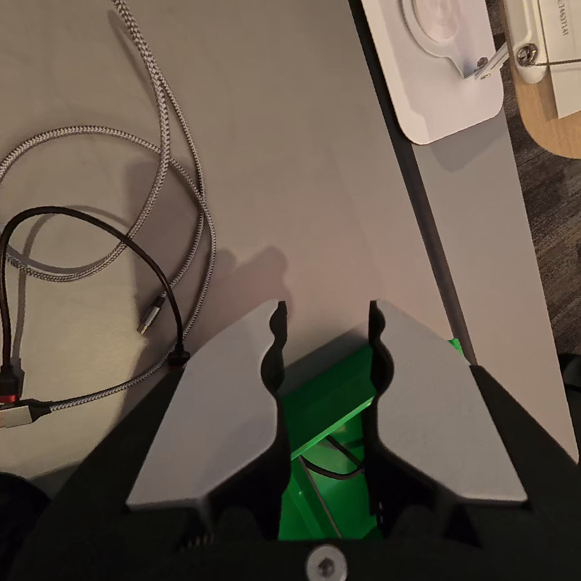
In this photo, of the spot at x=112, y=207 and the spot at x=422, y=472, the one closer to the camera is the spot at x=422, y=472.
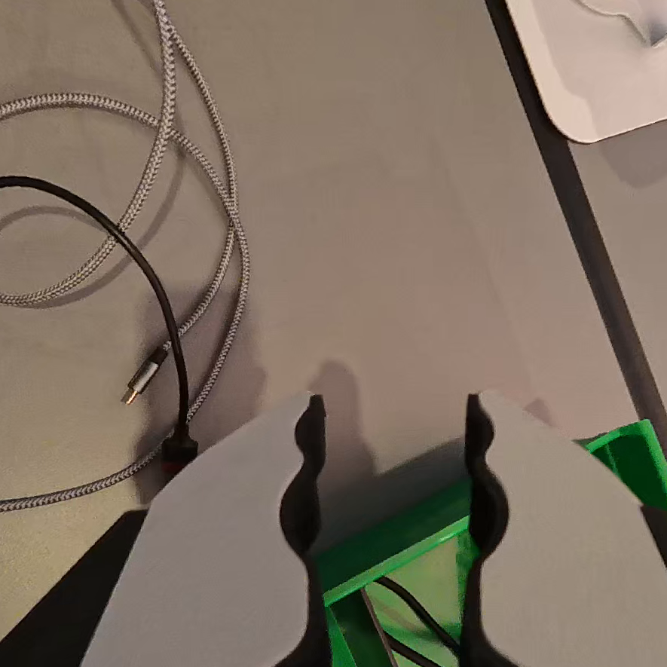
In this photo, of the spot at x=370, y=374 and the spot at x=15, y=459, the one closer to the camera is the spot at x=15, y=459.
